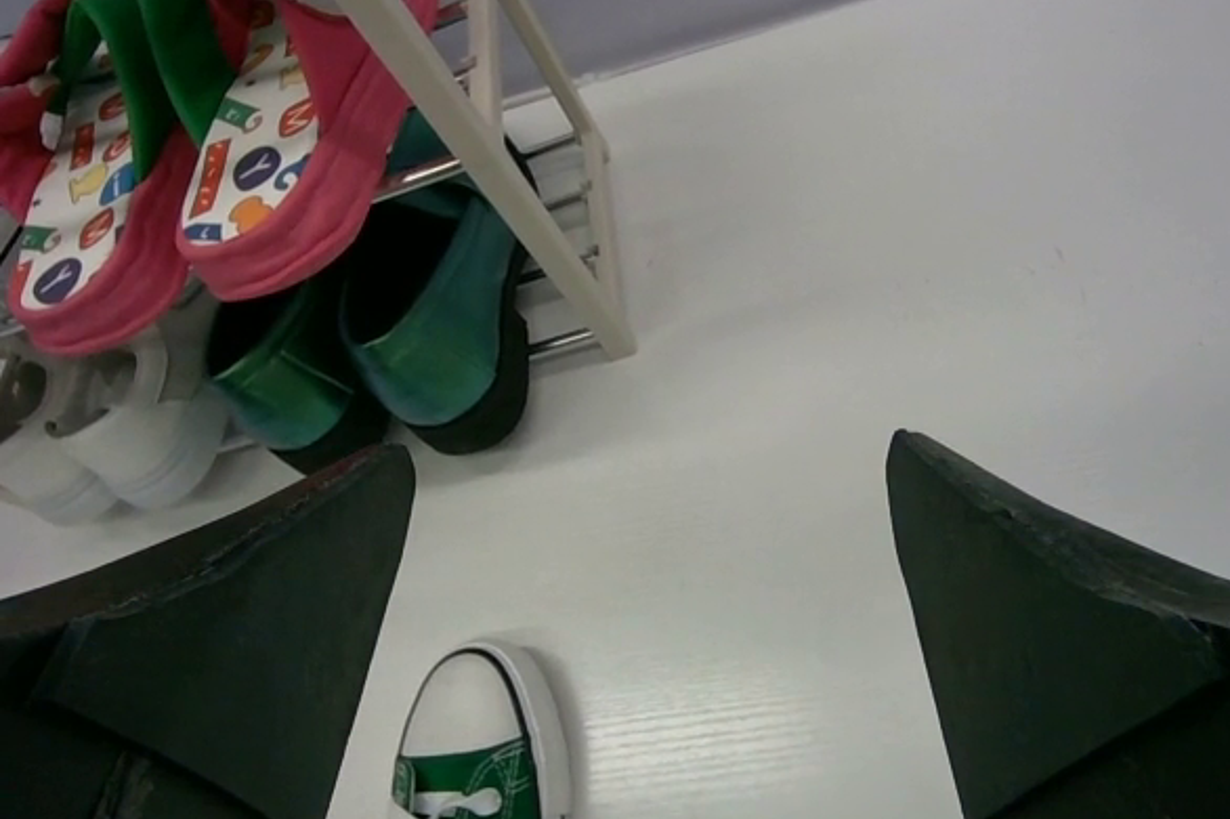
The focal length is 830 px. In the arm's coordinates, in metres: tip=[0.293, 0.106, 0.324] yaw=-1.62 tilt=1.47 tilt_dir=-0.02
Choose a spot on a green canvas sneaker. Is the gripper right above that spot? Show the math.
Green canvas sneaker: at (483, 763)
Going straight down, the gripper lands at: (876, 727)
Gap right in the image ≈ -0.181 m
Gap up in the image ≈ -0.012 m
Image right, in the arm's axes = (cos(yaw), sin(yaw)) = (cos(-1.62), sin(-1.62)) = (-0.049, -0.999)
Image up, in the arm's axes = (-sin(yaw), cos(yaw)) = (0.999, -0.049)
Move = gap right × image right + gap up × image up = -0.181 × (-0.049, -0.999) + (-0.012) × (0.999, -0.049) = (-0.003, 0.181) m
Goal = tip + move = (0.293, 0.106) + (-0.003, 0.181) = (0.290, 0.287) m
Length of the move = √((-0.003)² + 0.181²) = 0.181 m
Lined up (within 0.02 m)? 0.181 ≥ 0.02, so no
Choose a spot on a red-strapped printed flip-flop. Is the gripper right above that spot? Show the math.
Red-strapped printed flip-flop: at (95, 145)
Going straight down, the gripper lands at: (876, 727)
Gap right in the image ≈ -0.320 m
Gap up in the image ≈ 0.252 m
Image right, in the arm's axes = (cos(yaw), sin(yaw)) = (cos(-1.62), sin(-1.62)) = (-0.049, -0.999)
Image up, in the arm's axes = (-sin(yaw), cos(yaw)) = (0.999, -0.049)
Move = gap right × image right + gap up × image up = -0.320 × (-0.049, -0.999) + 0.252 × (0.999, -0.049) = (0.267, 0.307) m
Goal = tip + move = (0.293, 0.106) + (0.267, 0.307) = (0.560, 0.413) m
Length of the move = √(0.267² + 0.307²) = 0.407 m
Lined up (within 0.02 m)? 0.407 ≥ 0.02, so no
